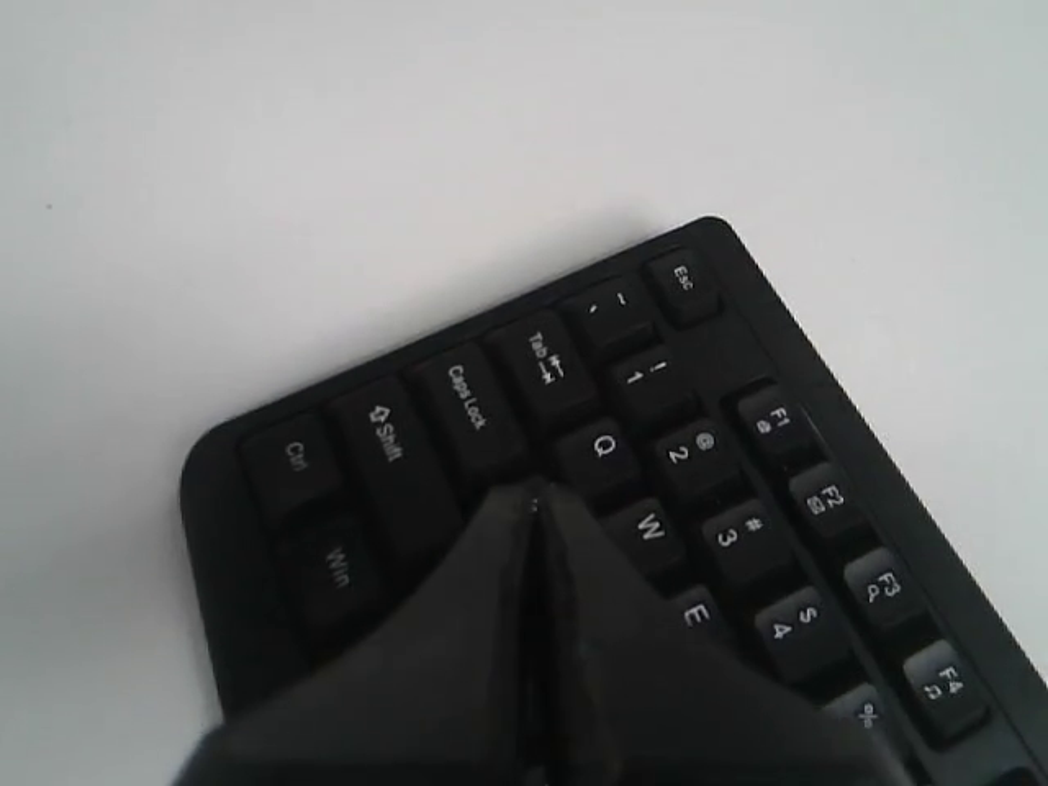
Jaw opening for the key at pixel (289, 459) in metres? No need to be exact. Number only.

0.02

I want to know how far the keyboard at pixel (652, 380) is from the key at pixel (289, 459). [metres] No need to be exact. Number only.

0.08

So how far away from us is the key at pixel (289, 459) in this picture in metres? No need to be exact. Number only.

0.17

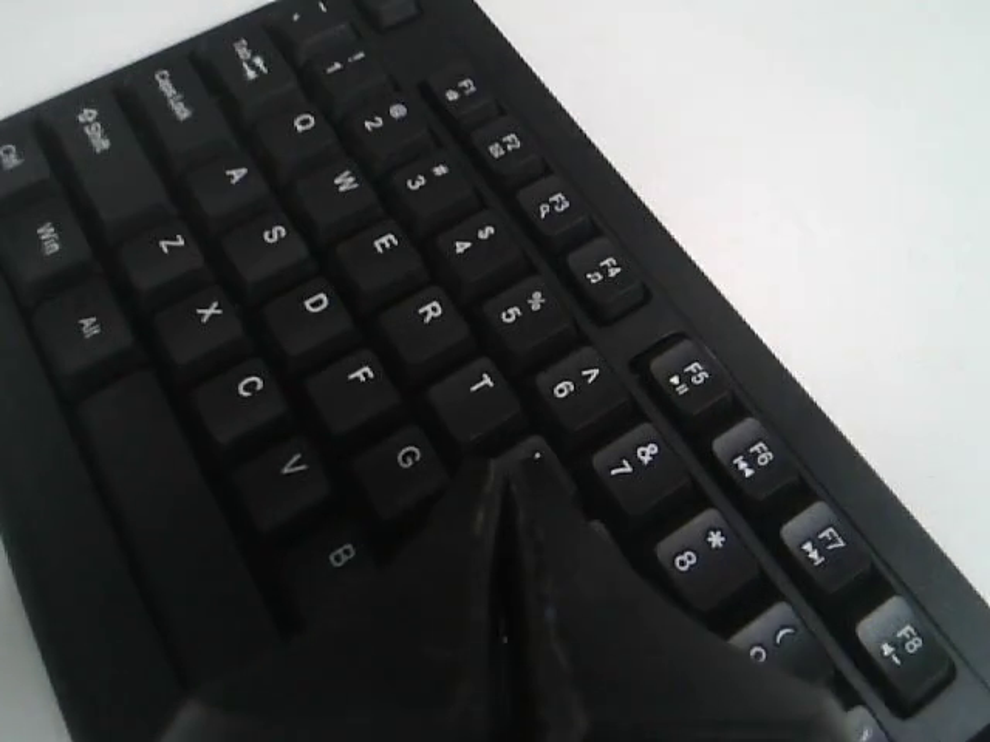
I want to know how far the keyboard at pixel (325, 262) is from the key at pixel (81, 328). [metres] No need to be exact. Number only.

0.05

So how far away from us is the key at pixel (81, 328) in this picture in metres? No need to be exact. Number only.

0.15

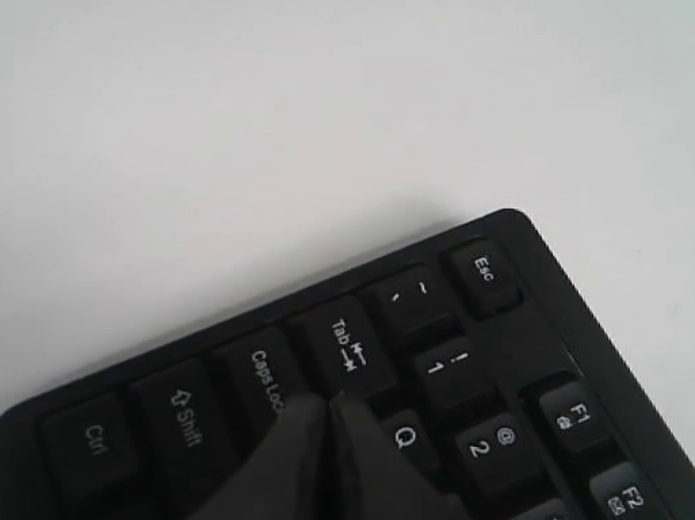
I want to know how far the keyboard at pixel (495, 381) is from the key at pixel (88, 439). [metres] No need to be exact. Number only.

0.09

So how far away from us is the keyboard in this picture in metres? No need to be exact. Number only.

0.15

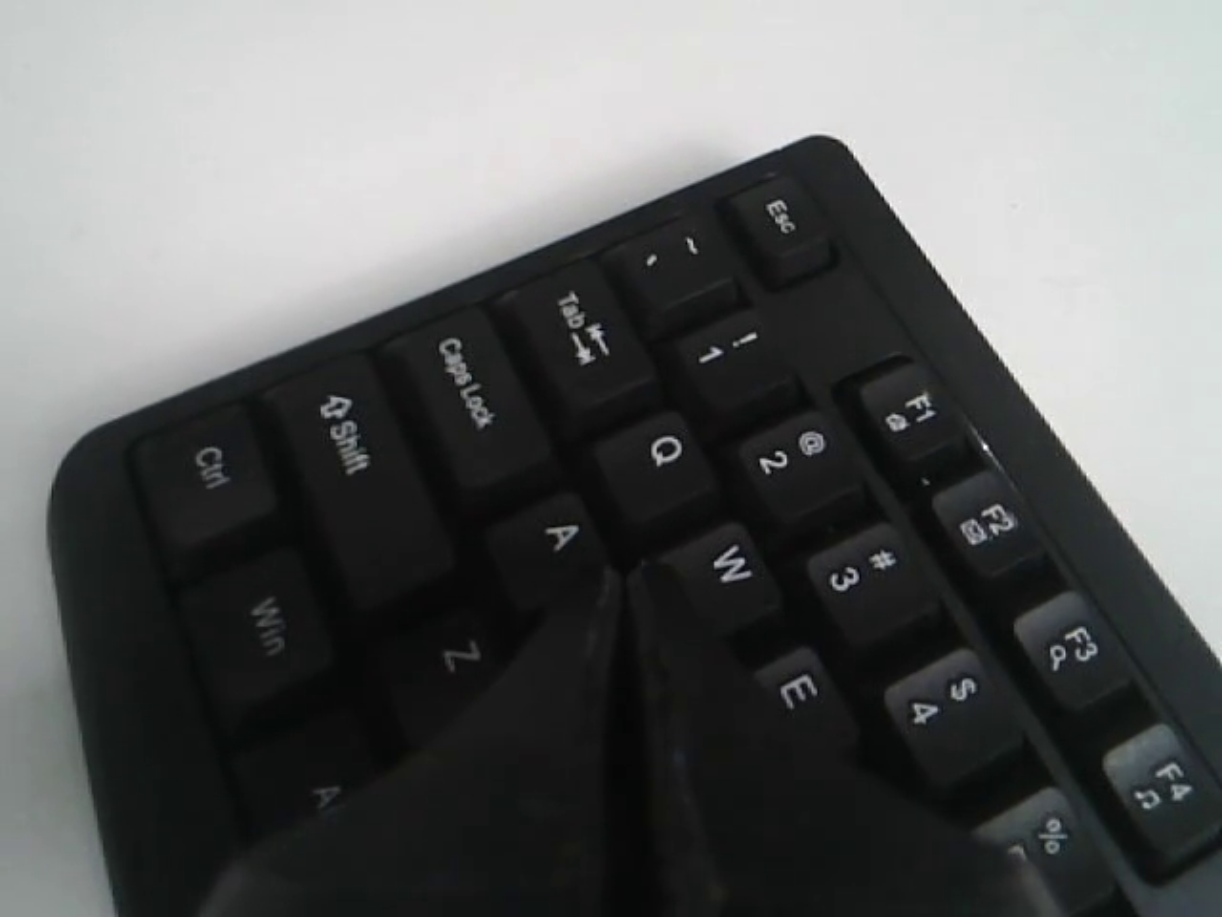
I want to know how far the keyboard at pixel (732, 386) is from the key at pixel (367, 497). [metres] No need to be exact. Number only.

0.06

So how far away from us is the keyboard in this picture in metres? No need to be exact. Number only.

0.14

